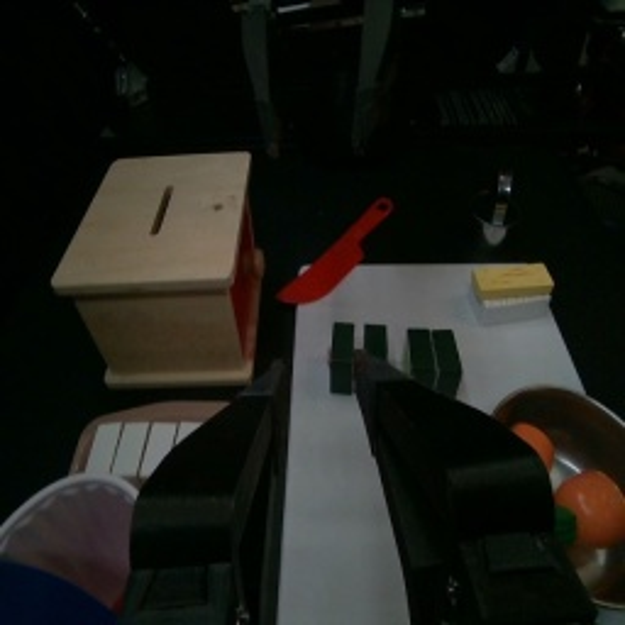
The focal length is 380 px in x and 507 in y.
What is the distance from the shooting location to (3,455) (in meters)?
0.34

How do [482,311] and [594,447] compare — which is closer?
[594,447]

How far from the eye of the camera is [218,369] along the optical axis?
1.215ft

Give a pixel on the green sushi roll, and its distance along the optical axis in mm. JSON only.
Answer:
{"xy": [377, 340], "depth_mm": 343}

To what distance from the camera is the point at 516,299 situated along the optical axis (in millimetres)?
384

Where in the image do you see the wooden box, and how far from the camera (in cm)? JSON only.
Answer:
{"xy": [167, 233], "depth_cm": 34.3}

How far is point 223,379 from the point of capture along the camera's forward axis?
36.8 centimetres

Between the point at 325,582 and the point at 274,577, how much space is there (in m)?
0.04

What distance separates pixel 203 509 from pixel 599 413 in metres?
0.32

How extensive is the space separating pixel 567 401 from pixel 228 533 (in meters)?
0.31

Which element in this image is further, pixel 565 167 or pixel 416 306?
pixel 565 167

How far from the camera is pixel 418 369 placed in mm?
325

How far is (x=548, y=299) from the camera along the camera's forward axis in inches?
15.14

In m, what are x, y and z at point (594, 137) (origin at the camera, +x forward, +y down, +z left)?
(0.590, -0.208, -0.437)

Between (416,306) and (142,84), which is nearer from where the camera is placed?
(416,306)

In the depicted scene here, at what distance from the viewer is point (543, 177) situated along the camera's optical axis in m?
0.54

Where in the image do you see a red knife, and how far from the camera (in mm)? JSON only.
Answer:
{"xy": [335, 250], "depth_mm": 466}

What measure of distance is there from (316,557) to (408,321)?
7.92 inches

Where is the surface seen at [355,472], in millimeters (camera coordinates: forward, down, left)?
(318, 98, -34)

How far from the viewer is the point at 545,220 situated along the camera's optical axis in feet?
1.60

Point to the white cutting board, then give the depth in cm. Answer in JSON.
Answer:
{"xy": [340, 469], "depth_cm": 31.9}
